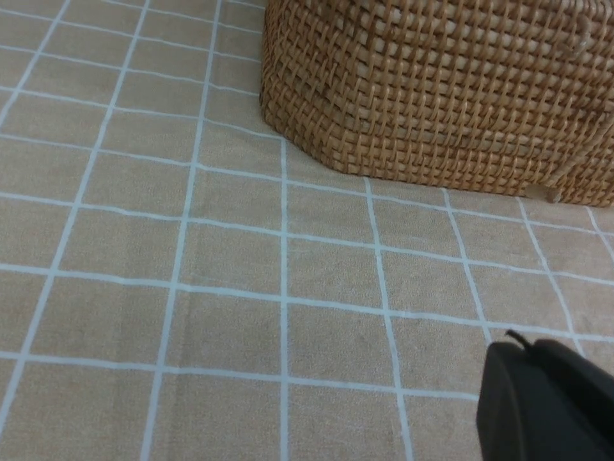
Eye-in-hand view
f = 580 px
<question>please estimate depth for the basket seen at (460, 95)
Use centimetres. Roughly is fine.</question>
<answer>28 cm</answer>
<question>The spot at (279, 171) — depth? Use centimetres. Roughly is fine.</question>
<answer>31 cm</answer>
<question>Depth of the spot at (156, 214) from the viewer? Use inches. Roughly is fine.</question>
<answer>10 in</answer>
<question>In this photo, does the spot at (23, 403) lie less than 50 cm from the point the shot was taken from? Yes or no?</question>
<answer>yes</answer>
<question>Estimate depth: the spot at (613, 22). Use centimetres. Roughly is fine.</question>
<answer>27 cm</answer>
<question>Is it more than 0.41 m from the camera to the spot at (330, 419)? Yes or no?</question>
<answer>no</answer>
